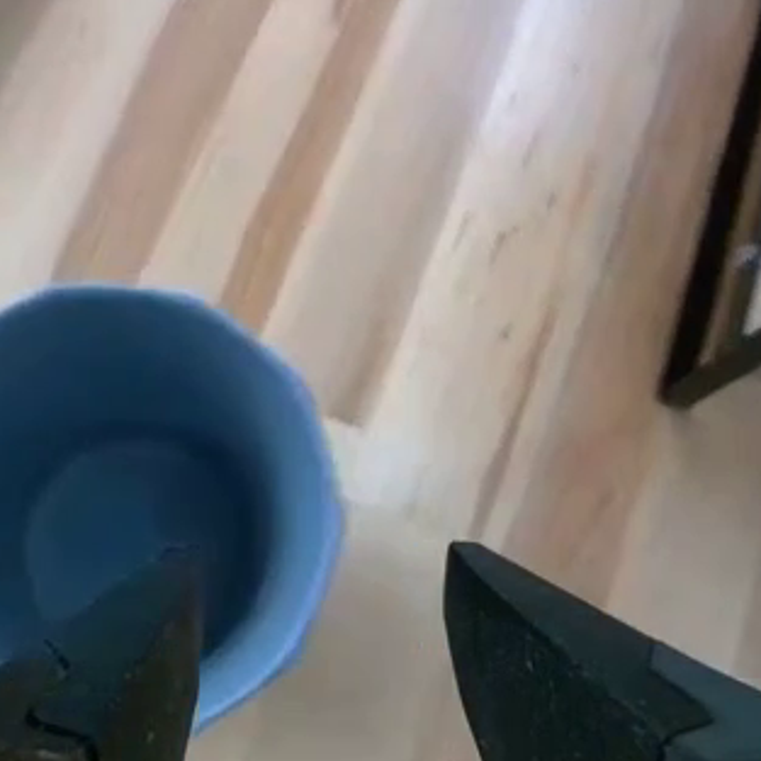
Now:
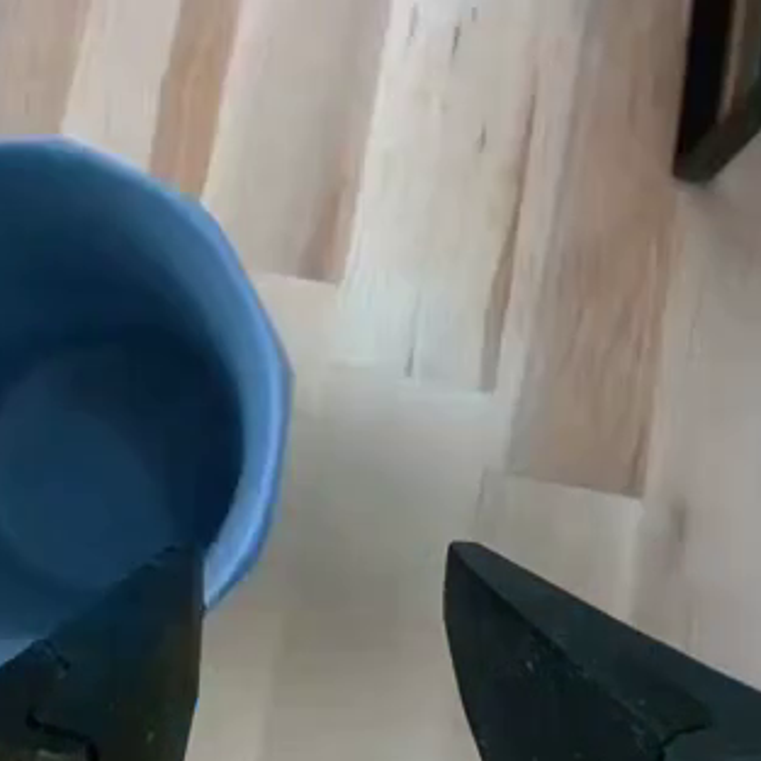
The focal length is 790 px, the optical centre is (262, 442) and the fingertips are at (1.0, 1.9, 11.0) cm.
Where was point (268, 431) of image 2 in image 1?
[319, 540]
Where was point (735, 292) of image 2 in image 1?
[695, 506]
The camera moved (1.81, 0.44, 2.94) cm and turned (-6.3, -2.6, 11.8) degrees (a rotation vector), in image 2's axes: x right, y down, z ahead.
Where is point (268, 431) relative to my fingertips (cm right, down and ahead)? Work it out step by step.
Same point in image 1: (319, 540)
Lens distortion: small
With the camera's turn undone = (319, 540) rotated by (6.3, 2.6, -11.8) degrees = (364, 436)
Parallax in x = 364 − 268 = 96 px
Pixels from centre = 364 − 262 = 102 px
Depth = (focal length × move right − pixels from centre × move ahead) / parallax = (790 × 1.81 − 102 × 2.94) / 96 = (1429.9 − 299.88) / 96 = 1130.02 / 96 = 11.8 cm
Right of the camera = (x − centre x) × depth / focal length = (268 − 262) × 11.8 / 790 = 0.1 cm
Down from the camera = (y − centre y) × depth / focal length = (431 − 442) × 11.8 / 790 = -0.2 cm
Offset = (right, down, depth) − fingertips = (0.1, -0.2, 11.8) − (1.0, 1.9, 11.0) = (-0.9, -2.1, 0.8) cm
Is that point where the fingertips would close? maybe
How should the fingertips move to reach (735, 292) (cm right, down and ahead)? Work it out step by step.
Same point in image 1: (695, 506)
Lens distortion: small
With the camera's turn undone = (695, 506) rotated by (6.3, 2.6, -11.8) degrees = (739, 324)
Parallax in y = 324 − 292 = 32 px
Pixels from centre = 324 − 442 = -118 px
Depth = (focal length × move down − pixels from centre × move ahead) / parallax = (790 × 0.44 − (-118) × 2.94) / 32 = (347.6 − (-346.92)) / 32 = 694.52 / 32 = 21.7 cm
Right of the camera = (x − centre x) × depth / focal length = (735 − 262) × 21.7 / 790 = 13.0 cm
Down from the camera = (y − centre y) × depth / focal length = (292 − 442) × 21.7 / 790 = -4.1 cm
Offset = (right, down, depth) − fingertips = (13.0, -4.1, 21.7) − (1.0, 1.9, 11.0) = (12.0, -6.0, 10.7) cm
Is that point where the fingertips would close? no
